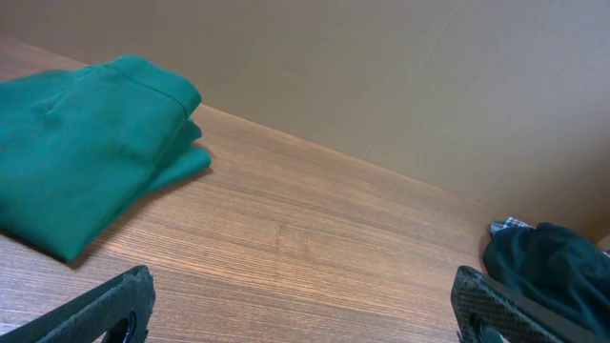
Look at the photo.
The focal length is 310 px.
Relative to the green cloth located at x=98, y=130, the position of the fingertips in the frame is lower.
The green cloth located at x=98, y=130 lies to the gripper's left.
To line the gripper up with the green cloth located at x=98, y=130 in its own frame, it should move 20 cm to the left and 2 cm down.
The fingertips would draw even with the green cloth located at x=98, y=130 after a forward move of 22 cm.
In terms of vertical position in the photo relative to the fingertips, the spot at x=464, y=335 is further down.
